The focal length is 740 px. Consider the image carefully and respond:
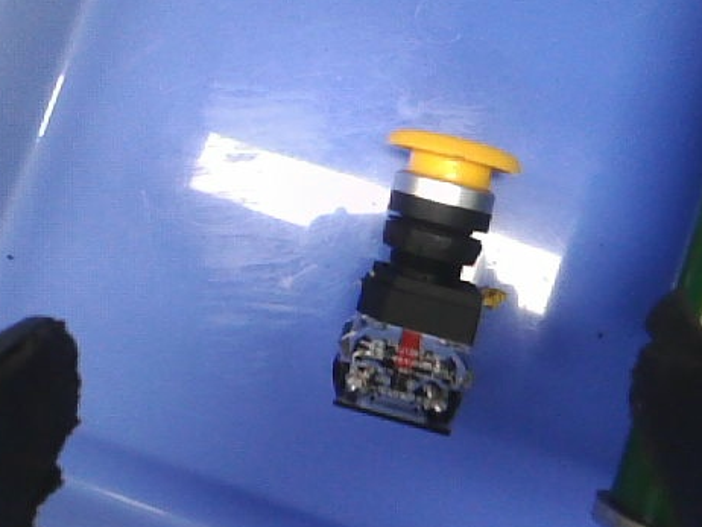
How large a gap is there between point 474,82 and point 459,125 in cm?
1.4

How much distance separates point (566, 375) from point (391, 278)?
66 millimetres

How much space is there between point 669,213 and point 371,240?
9.0 cm

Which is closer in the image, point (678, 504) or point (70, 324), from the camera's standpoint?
point (678, 504)

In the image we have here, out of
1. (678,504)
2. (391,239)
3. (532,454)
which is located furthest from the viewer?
(532,454)

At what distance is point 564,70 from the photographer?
22.5 centimetres

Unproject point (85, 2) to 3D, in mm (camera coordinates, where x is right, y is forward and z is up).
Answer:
(-83, 229, 81)

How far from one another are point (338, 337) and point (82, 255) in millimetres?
83

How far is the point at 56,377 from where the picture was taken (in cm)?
9.4

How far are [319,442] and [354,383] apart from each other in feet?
0.12

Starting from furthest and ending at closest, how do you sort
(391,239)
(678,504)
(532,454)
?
(532,454)
(391,239)
(678,504)

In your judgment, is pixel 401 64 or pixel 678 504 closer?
pixel 678 504

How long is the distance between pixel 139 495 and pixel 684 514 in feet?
0.61

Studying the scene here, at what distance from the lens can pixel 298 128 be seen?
0.756 feet

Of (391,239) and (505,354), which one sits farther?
(505,354)

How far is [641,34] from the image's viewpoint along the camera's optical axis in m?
0.22

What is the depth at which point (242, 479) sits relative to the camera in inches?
9.26

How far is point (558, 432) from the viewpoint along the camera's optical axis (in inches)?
9.04

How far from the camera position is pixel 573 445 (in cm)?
22.9

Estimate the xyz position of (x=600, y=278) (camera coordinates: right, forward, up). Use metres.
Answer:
(0.076, 0.227, -0.005)

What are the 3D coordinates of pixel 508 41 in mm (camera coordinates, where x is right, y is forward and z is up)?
(49, 226, 69)

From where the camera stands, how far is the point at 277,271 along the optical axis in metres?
0.23

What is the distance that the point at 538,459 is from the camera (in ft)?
0.76
